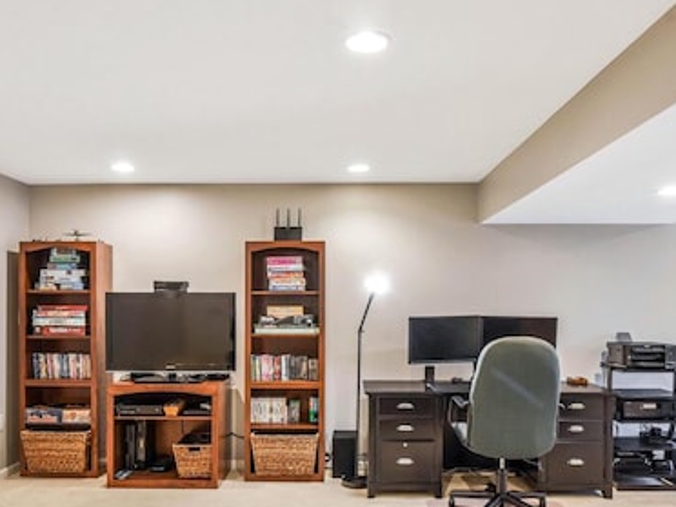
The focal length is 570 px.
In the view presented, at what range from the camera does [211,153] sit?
3.73 m

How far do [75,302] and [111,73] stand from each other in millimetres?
2681

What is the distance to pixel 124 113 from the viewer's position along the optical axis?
2.95 m

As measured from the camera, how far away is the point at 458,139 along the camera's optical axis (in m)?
3.38

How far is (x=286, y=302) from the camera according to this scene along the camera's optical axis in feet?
15.2

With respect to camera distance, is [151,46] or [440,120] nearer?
[151,46]

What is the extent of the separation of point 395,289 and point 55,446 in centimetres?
286

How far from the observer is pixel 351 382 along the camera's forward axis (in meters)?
4.56

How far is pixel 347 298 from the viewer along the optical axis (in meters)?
4.60

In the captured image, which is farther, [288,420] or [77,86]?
[288,420]

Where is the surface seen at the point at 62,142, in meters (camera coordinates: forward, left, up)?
(3.49, 1.66, 0.66)

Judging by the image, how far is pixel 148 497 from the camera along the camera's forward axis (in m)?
3.82

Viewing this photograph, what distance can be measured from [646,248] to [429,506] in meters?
2.67

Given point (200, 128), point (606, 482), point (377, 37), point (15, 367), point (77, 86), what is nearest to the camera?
point (377, 37)

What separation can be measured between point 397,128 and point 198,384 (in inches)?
93.9

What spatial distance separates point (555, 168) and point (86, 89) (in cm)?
228

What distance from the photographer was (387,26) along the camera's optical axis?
200 centimetres

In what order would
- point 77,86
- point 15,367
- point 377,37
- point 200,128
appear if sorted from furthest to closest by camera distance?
point 15,367 → point 200,128 → point 77,86 → point 377,37

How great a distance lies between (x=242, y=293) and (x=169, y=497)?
163cm

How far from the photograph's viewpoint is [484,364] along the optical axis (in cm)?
330

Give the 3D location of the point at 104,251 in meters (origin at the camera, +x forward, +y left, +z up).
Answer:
(4.50, 1.84, 0.01)

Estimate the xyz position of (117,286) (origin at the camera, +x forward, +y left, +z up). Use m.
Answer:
(4.63, 1.80, -0.27)

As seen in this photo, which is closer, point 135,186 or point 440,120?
point 440,120
